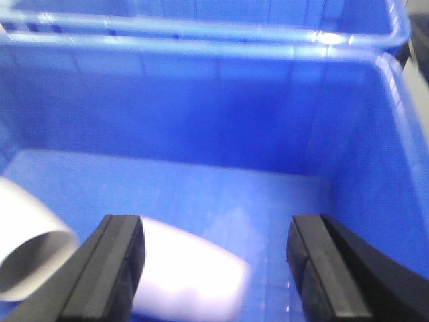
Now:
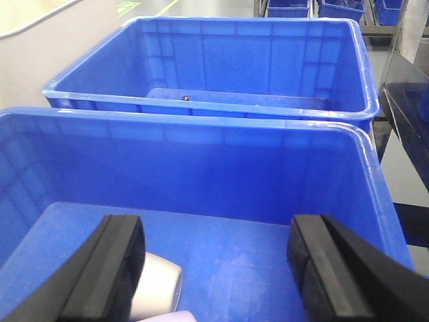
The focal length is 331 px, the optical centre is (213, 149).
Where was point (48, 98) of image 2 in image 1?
[3, 24]
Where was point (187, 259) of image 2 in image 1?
[176, 212]
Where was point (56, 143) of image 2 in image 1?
[15, 78]
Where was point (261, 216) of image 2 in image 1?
[260, 164]
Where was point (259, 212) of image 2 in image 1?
[257, 160]
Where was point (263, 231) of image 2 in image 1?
[261, 181]
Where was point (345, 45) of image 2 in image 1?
out of view
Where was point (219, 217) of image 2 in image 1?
[212, 166]
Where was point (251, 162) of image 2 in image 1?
[250, 102]
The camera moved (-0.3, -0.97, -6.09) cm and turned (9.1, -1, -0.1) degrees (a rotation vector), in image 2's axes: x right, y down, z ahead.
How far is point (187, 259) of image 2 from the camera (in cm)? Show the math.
Match in image 1: (176, 212)
Lens distortion: small
Without the rotation = (176, 212) rotated by (-9.1, 1, 0.1) degrees = (180, 268)
Shift in y = 268 − 259 = 9 px, too small to triangulate
Estimated depth ≈ 41.2 cm
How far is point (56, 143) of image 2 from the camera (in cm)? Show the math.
Match in image 1: (15, 78)
Lens distortion: small
Without the rotation = (15, 78) rotated by (-9.1, 1, 0.1) degrees = (27, 132)
Shift in x = 27 − 56 = -29 px
Pixels from centre = 27 − 213 = -186 px
Depth = (focal length × move right − pixels from centre × move ahead) / shift = (331 × (-0.3) − (-186) × (-6.09)) / (-29) = (-99.3 − 1132.74) / (-29) = -1232.04 / (-29) = 42.5 cm
